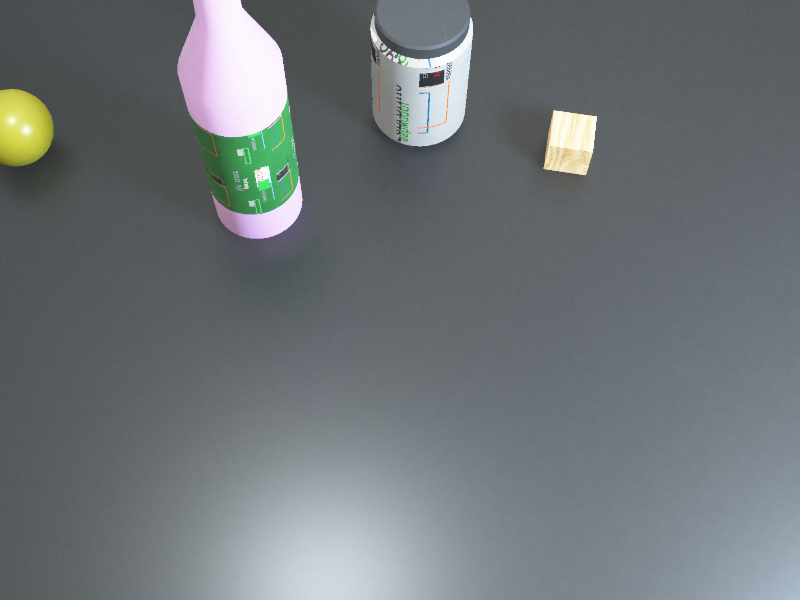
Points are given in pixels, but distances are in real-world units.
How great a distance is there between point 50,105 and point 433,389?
44.8cm

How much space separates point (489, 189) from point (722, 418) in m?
0.279

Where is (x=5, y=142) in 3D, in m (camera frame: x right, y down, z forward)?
(-0.334, -0.133, 0.890)

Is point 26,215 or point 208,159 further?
point 26,215

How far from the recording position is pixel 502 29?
39.96 inches

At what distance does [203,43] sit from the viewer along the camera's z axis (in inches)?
28.13

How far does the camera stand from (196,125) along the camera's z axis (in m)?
0.784

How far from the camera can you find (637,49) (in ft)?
3.298

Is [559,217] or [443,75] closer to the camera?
[443,75]

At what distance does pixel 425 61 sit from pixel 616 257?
0.768 ft

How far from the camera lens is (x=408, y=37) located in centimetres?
83.7

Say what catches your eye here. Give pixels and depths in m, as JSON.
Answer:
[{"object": "jar", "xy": [420, 68], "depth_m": 0.849}]

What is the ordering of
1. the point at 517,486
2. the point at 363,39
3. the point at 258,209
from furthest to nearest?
the point at 363,39 > the point at 258,209 > the point at 517,486

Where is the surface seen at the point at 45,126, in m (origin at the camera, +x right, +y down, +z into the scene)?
(-0.306, -0.150, 0.908)

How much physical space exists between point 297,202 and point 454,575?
33.9 cm

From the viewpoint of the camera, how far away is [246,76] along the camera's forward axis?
732 millimetres

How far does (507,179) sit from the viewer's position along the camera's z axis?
0.938m

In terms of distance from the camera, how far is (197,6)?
691 mm
